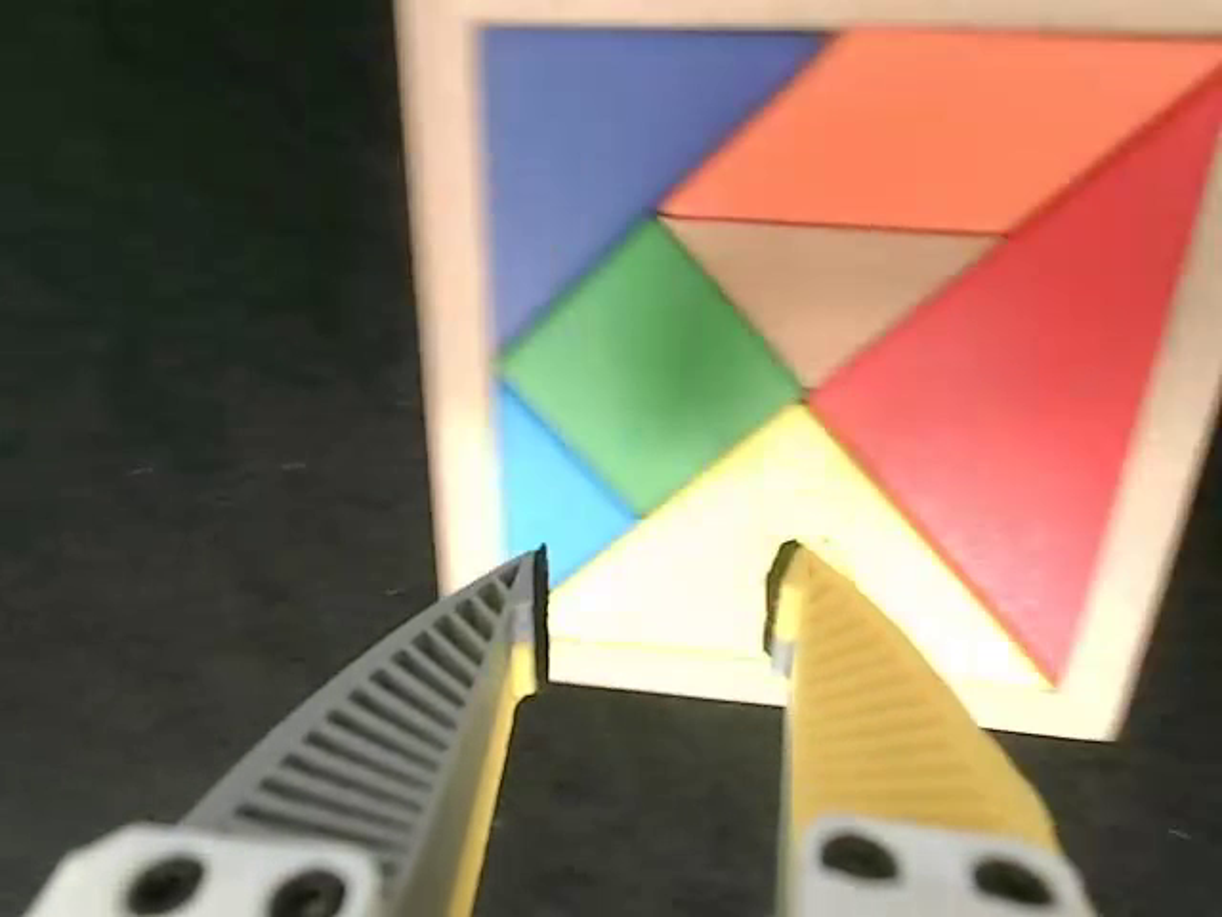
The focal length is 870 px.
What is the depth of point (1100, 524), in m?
0.14
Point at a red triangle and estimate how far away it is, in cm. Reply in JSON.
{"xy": [990, 411], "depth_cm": 13.7}
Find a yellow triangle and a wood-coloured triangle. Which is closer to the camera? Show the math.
Yellow triangle: pixel (673, 591), depth ≈ 15.7 cm
Wood-coloured triangle: pixel (821, 291), depth ≈ 13.3 cm
Depths: 13.3 < 15.7
Closer to the camera: wood-coloured triangle
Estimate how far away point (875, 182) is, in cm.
12.6
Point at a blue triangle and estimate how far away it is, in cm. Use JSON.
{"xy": [600, 115], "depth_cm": 12.7}
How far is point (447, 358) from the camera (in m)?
0.15
